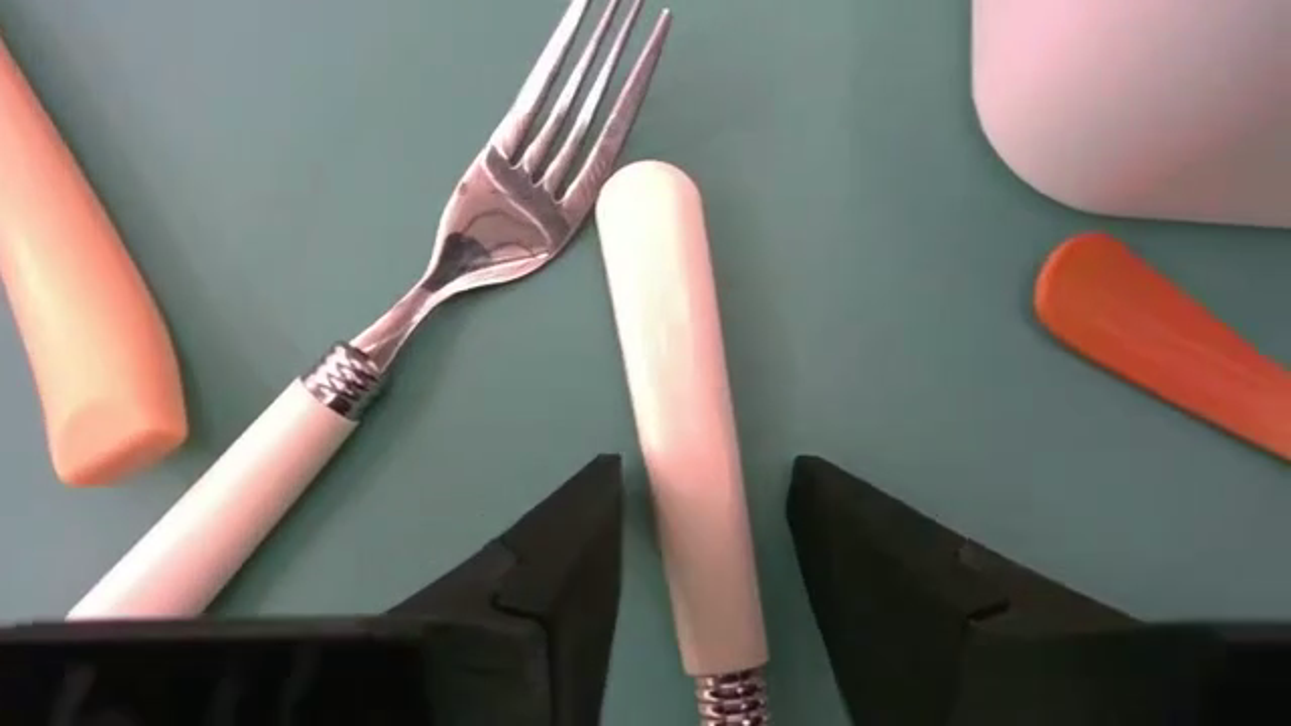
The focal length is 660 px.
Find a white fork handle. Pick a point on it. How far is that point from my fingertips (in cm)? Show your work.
Where the fingertips would meet: at (711, 482), depth ≈ 11.0 cm
White fork handle: at (678, 404), depth ≈ 9.7 cm
Forward = object depth − fingertip depth = 9.7 − 11.0 = -1.3 cm
Right of the fingertips ≈ -0.6 cm
Down from the fingertips ≈ -1.4 cm
Straight-line distance = √(forward² + right² + down²) = √((-1.3)² + (-0.6)² + (-1.4)²) = 2.0 cm
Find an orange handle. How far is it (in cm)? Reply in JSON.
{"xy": [81, 323], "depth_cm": 10.2}
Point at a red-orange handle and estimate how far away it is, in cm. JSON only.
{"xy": [1160, 343], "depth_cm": 10.0}
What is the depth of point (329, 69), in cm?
12.0
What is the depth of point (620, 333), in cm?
10.5
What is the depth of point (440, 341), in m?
0.109
